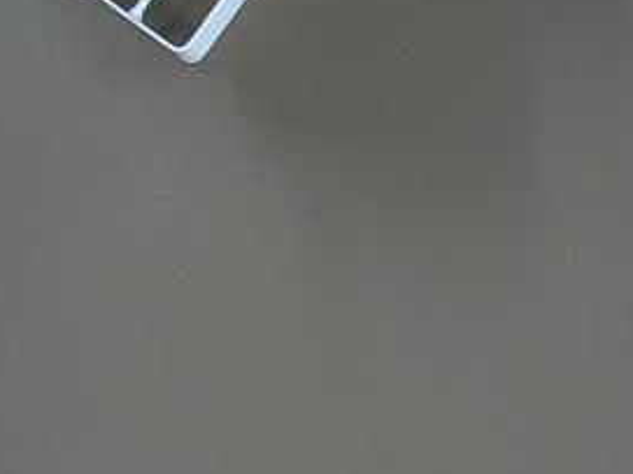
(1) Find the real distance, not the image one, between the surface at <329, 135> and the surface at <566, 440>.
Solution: approx 0.140 m
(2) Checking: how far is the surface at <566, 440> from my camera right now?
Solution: It's 0.365 m away.
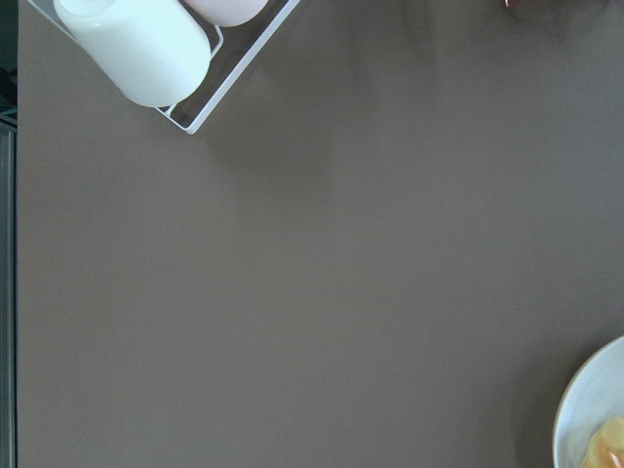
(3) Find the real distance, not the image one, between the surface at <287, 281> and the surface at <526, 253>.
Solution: approx 0.203 m
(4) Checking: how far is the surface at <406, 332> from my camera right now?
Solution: It's 0.383 m away.
